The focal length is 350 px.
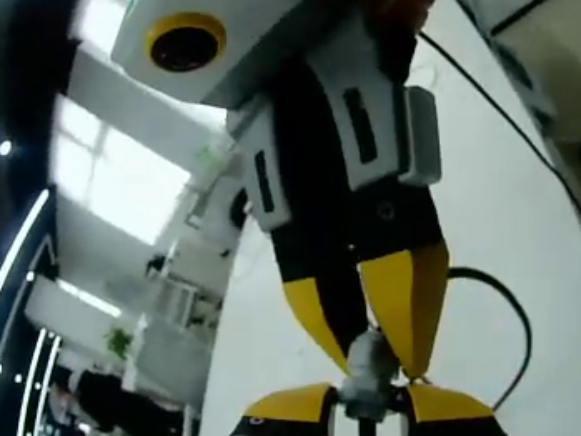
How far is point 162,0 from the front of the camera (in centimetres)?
8.3

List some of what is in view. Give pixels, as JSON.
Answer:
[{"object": "cable gland", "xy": [367, 361]}]

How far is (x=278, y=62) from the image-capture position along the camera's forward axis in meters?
0.123

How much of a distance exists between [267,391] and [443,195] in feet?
1.920

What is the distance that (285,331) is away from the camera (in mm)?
815

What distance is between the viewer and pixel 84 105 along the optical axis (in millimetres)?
2695

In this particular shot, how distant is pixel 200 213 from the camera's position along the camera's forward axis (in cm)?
308.7

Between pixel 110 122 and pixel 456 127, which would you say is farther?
pixel 110 122

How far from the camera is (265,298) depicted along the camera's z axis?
99.2 cm

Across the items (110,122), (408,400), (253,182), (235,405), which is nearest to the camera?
(408,400)

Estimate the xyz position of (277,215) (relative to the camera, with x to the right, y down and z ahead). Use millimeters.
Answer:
(-5, -1, 138)

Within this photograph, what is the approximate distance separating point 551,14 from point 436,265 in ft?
7.728

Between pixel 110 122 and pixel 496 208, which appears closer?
pixel 496 208

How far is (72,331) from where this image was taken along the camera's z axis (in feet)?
13.767

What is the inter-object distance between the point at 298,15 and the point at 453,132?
0.620 meters

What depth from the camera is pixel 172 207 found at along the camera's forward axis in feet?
11.725

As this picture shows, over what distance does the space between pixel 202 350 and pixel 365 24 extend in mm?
1567

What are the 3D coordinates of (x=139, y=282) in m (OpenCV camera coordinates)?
(-2.232, 0.888, 4.729)
